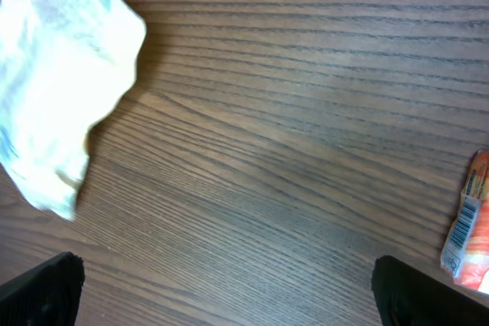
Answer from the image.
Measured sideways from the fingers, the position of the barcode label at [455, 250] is 12.6 centimeters to the right.
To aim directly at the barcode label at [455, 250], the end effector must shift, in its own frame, down.
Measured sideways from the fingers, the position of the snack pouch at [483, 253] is 13.0 centimeters to the right.
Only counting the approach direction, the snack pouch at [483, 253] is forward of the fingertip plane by 4.7 centimeters.
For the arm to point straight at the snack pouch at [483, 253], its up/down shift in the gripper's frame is 3.5 centimeters down.
